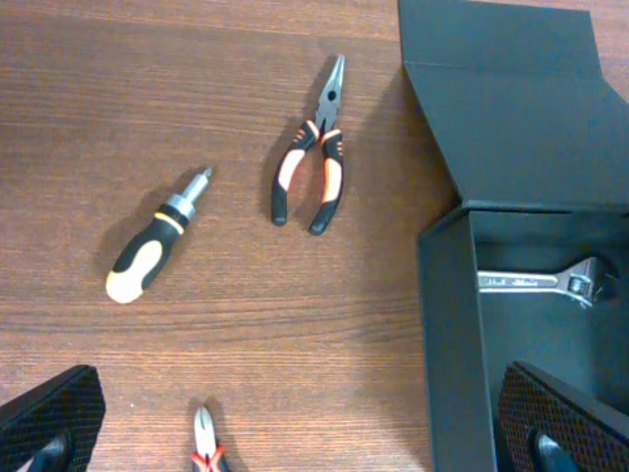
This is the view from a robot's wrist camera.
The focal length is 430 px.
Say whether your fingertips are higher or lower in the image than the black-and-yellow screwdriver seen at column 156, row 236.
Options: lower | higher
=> lower
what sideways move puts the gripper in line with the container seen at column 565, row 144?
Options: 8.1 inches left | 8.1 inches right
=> 8.1 inches right
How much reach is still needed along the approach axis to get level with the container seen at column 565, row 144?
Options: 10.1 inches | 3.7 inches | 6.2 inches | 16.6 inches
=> 10.1 inches
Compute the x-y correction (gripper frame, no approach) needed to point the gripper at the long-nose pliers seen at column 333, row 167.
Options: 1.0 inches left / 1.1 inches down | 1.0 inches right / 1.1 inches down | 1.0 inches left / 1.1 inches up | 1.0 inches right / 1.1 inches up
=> 1.0 inches right / 1.1 inches down
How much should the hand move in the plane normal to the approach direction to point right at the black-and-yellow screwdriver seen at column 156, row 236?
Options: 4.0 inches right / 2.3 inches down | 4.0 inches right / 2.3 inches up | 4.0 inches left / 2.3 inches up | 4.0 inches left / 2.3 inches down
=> 4.0 inches left / 2.3 inches down
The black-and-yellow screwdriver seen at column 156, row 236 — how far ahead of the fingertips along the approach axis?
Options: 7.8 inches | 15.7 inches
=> 7.8 inches
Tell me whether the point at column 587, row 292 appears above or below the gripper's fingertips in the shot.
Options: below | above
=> above
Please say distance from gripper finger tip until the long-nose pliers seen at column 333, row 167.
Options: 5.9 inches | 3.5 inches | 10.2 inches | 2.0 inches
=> 10.2 inches
